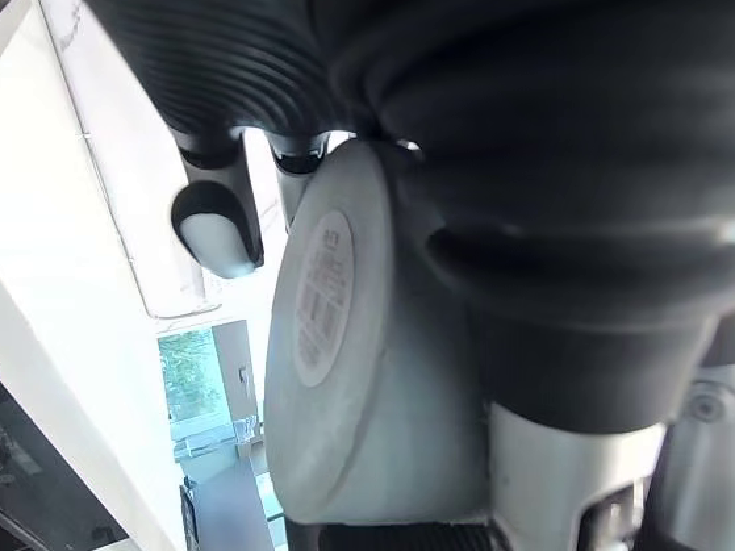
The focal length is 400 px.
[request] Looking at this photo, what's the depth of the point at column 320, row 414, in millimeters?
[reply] 81 millimeters
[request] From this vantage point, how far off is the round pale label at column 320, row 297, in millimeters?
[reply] 92 millimeters
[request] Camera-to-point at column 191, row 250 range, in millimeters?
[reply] 123 millimeters
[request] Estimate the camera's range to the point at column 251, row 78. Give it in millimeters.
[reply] 76 millimeters
